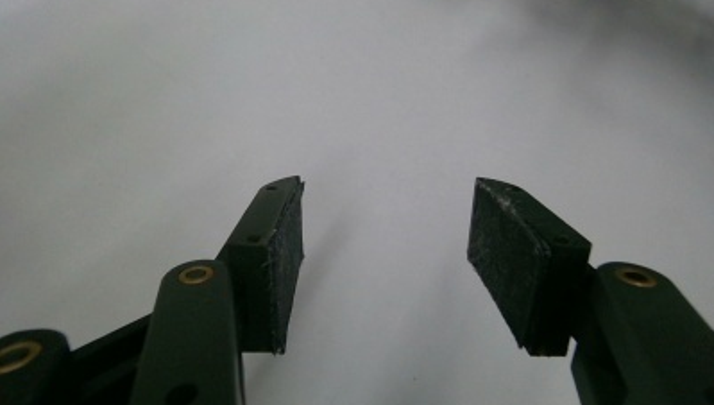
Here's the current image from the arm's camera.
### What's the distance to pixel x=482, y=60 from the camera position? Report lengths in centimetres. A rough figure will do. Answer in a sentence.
In this image, the depth of pixel x=482, y=60 is roughly 22 cm.

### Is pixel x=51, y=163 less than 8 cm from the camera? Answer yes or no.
no

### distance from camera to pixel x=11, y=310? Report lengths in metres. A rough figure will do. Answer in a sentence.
The z-distance from the camera to pixel x=11, y=310 is 0.12 m.

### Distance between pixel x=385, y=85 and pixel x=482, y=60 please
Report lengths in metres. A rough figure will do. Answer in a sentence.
Pixel x=385, y=85 and pixel x=482, y=60 sit about 0.07 m from each other.

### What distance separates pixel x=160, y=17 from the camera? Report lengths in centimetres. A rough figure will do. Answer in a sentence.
Looking through the camera, pixel x=160, y=17 is about 17 cm away.

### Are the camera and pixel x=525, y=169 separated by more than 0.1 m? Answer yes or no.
yes

